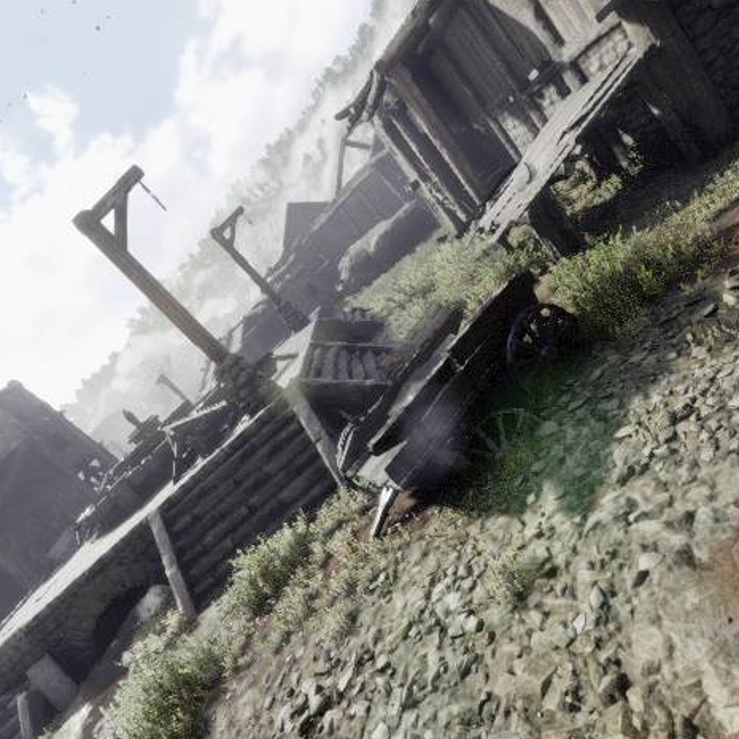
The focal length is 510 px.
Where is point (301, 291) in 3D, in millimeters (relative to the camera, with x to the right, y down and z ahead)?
(-4465, -4905, 32858)

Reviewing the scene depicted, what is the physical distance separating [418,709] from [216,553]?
19.2 ft

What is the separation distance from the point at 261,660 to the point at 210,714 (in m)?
0.79

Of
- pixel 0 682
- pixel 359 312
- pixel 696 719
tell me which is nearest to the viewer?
pixel 696 719

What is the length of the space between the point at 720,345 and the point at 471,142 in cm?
1464

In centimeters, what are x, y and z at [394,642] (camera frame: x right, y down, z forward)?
(22, 246, 442)

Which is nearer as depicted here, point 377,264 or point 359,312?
point 359,312

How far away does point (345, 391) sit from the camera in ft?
30.1

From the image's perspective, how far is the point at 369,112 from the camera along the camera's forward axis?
16383 mm

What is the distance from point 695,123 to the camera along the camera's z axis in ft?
27.5

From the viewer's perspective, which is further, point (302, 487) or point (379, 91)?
point (379, 91)

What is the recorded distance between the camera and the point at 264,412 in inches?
360

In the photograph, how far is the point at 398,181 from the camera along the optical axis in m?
35.8

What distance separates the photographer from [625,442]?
14.7 ft

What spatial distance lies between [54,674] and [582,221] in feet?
45.4

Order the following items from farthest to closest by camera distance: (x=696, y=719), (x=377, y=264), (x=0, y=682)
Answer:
(x=377, y=264), (x=0, y=682), (x=696, y=719)

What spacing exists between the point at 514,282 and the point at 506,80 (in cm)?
931

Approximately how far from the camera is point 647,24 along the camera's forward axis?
806 centimetres

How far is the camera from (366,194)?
37014 mm

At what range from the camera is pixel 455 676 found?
3.69 metres

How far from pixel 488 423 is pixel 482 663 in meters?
2.86

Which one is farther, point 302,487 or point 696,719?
point 302,487

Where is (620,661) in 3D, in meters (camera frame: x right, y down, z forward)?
(1.48, 1.74, 2.97)
